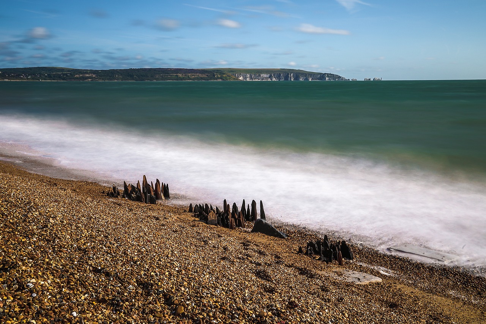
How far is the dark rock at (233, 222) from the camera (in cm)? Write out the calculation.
Opposite edges: (230, 213), (230, 229)
Physical size ≈ 34.1 cm
Size in pixels = 229 − 213 = 16 px
Focal length ≈ 380 px
Depth = focal length × physical size ÷ size in pixels = 380 × 34.1 ÷ 16 = 809.9 cm
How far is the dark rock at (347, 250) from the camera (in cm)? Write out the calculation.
Opposite edges: (343, 240), (349, 259)
Physical size ≈ 37.7 cm
Size in pixels = √((349 − 343)² + (259 − 240)²) = 20 px
Depth = focal length × physical size ÷ size in pixels = 380 × 37.7 ÷ 20 = 716.3 cm
